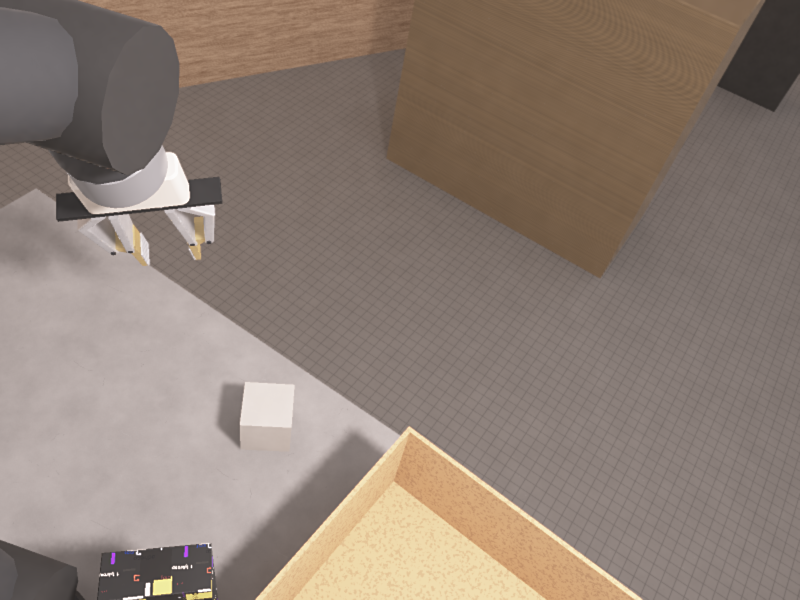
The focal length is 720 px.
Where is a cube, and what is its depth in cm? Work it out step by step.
Pixel: (266, 417)
Opposite edges: (264, 450), (268, 383)
Size in pixels = sqrt((268 - 264)**2 + (450 - 383)**2) = 67 px
Physical size ~ 7.8 cm
Distance = focal length * physical size / size in pixels = 720 * 7.8 / 67 = 83.8 cm
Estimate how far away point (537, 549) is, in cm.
73.4
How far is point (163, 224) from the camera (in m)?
2.263
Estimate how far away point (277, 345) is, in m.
2.037
